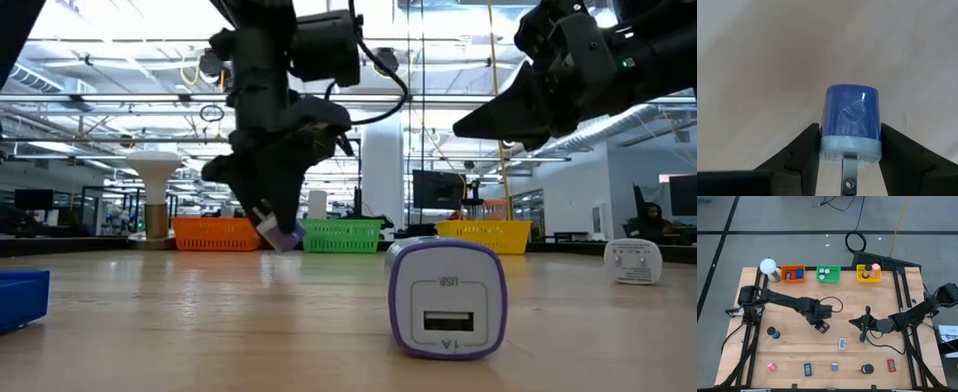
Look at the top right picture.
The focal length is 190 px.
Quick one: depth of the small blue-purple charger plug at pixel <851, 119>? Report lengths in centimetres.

8.8 centimetres from the camera.

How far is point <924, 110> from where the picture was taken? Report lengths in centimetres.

That's 14.3 centimetres.

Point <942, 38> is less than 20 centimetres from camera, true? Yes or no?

yes

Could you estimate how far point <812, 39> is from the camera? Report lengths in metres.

Roughly 0.113 metres from the viewpoint.

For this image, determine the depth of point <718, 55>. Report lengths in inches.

Roughly 4.3 inches.

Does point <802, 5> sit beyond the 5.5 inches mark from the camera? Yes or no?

no

